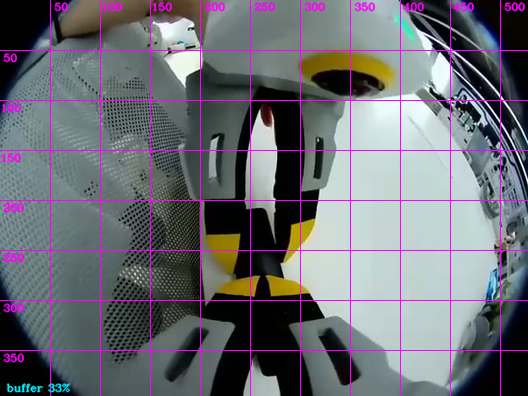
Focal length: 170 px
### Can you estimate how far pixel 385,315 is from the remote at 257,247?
Roughly 165 mm in a straight line.

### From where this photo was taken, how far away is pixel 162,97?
I'd estimate 166 mm.

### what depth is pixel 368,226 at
Around 172 mm.

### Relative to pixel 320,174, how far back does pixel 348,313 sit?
About 30 mm further away.

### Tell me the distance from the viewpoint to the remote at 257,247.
119 mm.

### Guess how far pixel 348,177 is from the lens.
That's 203 mm.

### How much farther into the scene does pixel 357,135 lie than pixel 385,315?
My estimate is 129 mm.

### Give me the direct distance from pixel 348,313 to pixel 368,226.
They're about 99 mm apart.

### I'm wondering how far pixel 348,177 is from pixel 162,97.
That's roughly 256 mm.

